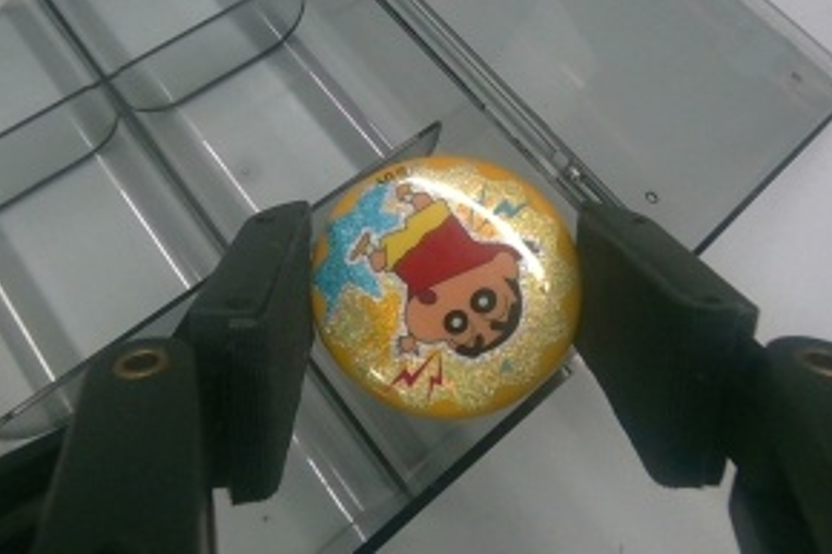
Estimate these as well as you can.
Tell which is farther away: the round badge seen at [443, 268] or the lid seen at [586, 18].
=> The lid.
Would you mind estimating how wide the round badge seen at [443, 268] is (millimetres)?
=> 37mm.
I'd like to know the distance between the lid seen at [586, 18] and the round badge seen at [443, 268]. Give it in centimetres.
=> 15cm.
